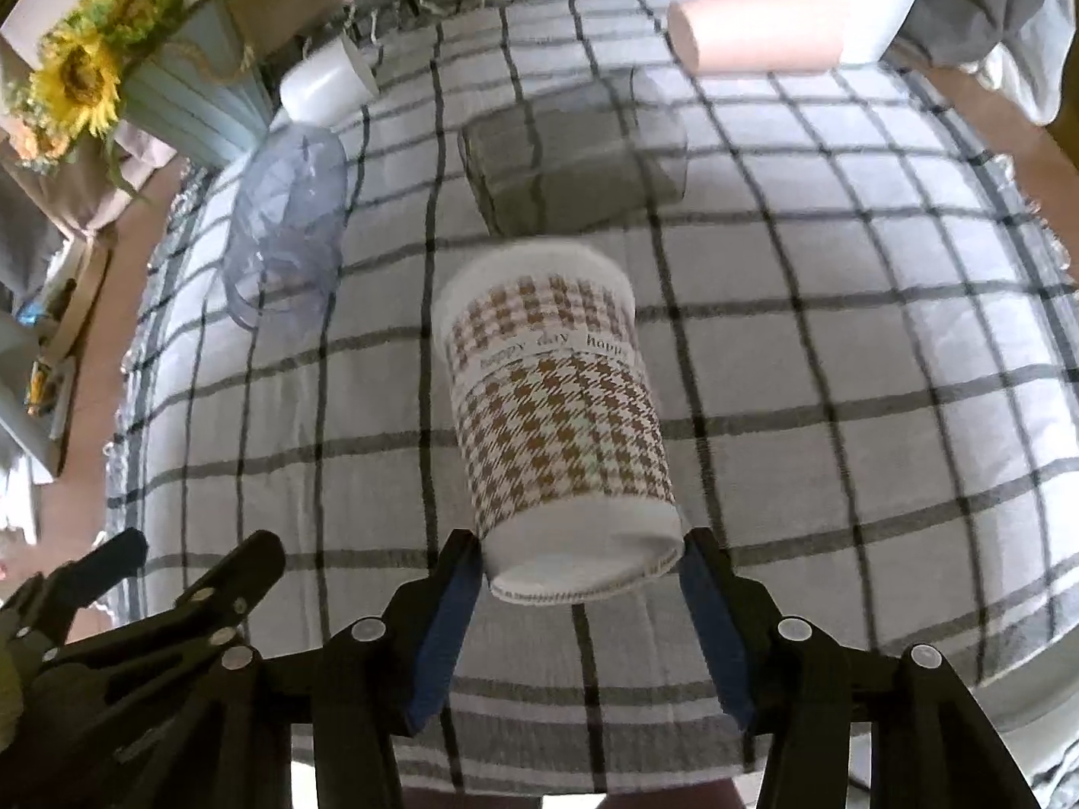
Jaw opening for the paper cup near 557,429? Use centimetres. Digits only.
5.3
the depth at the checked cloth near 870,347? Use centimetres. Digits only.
18.6
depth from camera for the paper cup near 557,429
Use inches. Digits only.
4.3
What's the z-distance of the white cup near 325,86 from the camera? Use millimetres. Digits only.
244
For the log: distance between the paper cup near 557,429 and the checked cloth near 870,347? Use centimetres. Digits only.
16.4
